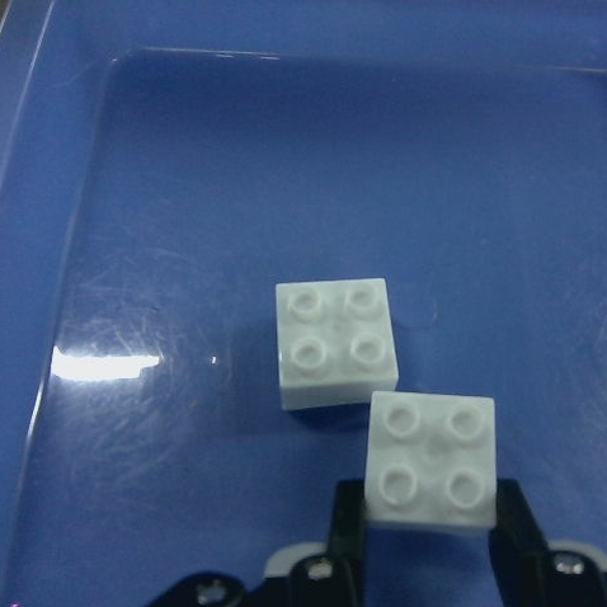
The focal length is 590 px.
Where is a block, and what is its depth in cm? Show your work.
Position in the image: (334, 324)
Endpoints: (333, 280), (340, 402)
Size in pixels = √((340 - 333)² + (402 - 280)²) = 122 px
Real size ≈ 3.5 cm
Distance = focal length · real size / size in pixels = 590 · 3.5 / 122 = 16.9 cm
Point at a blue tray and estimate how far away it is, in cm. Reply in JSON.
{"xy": [556, 174], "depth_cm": 22.6}
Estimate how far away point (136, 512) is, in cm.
15.6
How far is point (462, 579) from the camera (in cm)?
15.6
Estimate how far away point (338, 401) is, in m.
0.17
